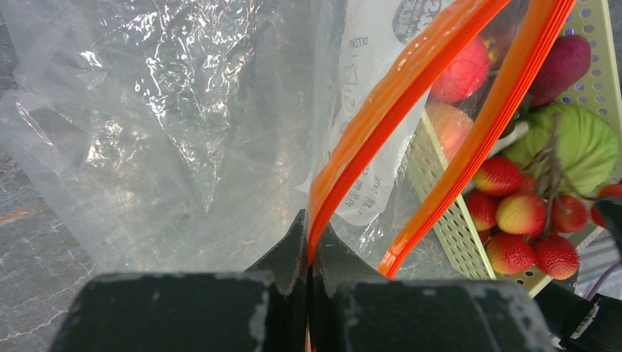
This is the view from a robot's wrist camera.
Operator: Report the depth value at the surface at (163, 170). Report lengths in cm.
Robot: ~25.1cm
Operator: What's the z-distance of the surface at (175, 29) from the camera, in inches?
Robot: ~9.1in
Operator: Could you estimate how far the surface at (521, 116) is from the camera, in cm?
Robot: ~32.9cm
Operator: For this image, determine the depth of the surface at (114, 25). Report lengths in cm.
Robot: ~21.9cm
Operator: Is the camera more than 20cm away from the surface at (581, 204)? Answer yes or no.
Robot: Yes
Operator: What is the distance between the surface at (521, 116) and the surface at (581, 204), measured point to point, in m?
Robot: ~0.102m
